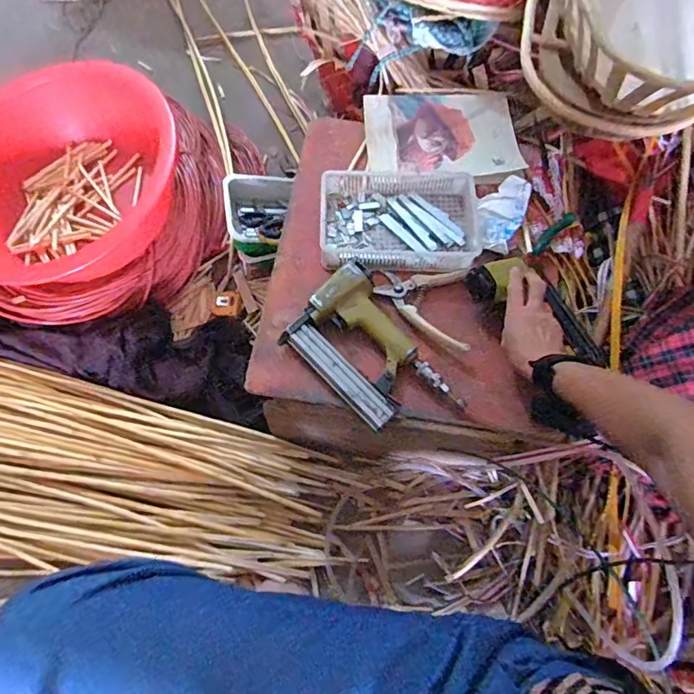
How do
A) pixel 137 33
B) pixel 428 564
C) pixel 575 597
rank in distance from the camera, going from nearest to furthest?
pixel 575 597
pixel 428 564
pixel 137 33

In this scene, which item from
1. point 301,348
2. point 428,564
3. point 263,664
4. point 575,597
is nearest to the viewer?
point 263,664

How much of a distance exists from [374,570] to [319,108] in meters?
1.008

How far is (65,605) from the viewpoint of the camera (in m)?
0.364

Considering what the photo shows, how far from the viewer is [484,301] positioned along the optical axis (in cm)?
70.4

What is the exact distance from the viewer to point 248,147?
112.3cm

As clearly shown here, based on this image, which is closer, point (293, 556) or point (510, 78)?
point (293, 556)

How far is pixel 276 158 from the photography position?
1152 mm

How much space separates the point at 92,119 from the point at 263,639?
98.2cm

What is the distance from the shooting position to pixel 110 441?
2.823ft

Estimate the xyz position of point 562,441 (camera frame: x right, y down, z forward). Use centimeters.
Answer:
(28.7, 12.6, 65.9)

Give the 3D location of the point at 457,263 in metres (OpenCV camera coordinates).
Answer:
(0.167, -0.126, 0.751)

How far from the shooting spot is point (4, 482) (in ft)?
2.741

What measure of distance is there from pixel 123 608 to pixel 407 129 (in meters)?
0.809

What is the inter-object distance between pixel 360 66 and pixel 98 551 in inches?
39.20

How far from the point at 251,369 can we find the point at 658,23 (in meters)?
0.738

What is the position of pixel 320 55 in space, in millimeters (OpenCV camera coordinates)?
(-52, -574, 976)

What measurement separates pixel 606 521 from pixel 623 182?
1.697ft

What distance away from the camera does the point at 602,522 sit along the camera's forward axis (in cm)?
72.5

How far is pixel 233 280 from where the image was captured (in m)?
0.995

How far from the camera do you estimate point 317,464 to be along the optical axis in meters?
0.850

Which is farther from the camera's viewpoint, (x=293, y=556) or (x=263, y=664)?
(x=293, y=556)

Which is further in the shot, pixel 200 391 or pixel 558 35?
pixel 200 391
